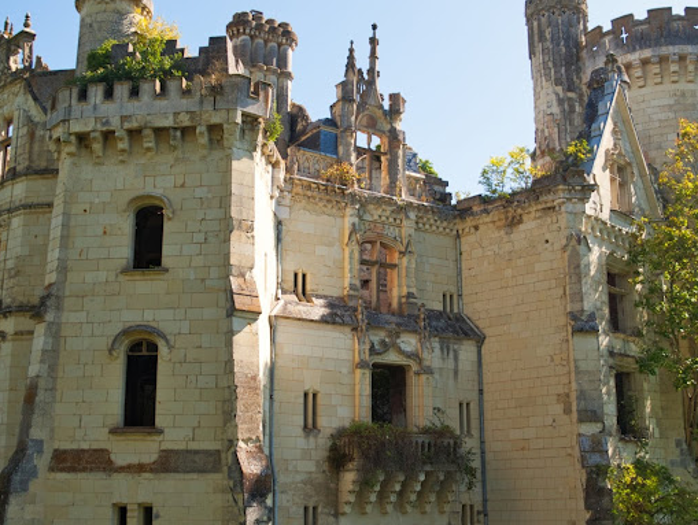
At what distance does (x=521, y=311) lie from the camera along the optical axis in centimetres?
2675

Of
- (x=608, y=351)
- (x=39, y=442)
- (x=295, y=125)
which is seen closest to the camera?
(x=39, y=442)

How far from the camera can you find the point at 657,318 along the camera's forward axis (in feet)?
92.8

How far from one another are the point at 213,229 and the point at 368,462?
7.17 metres

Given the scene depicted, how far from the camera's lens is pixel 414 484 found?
24153mm

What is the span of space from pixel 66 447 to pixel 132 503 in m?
2.02

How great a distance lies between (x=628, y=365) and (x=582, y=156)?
20.7 ft

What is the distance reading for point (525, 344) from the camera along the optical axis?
26381 millimetres

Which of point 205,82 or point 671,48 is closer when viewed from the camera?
point 205,82

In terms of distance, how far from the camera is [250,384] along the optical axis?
66.7 ft

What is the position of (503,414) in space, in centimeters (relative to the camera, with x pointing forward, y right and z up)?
(2646, 447, -439)

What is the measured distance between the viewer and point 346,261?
2633 cm

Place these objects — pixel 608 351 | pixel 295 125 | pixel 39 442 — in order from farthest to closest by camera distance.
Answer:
pixel 295 125
pixel 608 351
pixel 39 442

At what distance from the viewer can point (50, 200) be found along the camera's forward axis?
2459 cm

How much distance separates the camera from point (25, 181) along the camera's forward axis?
81.9ft

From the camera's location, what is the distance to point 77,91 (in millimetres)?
22785

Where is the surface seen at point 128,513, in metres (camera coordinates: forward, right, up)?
(19.92, -4.74, -5.39)

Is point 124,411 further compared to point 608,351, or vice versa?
point 608,351

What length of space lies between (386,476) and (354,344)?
12.3ft

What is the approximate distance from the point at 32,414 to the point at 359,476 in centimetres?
809

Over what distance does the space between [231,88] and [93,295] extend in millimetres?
5850

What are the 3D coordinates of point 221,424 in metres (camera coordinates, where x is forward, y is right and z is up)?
(20.13, -2.77, -3.52)

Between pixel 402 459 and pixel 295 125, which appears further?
pixel 295 125
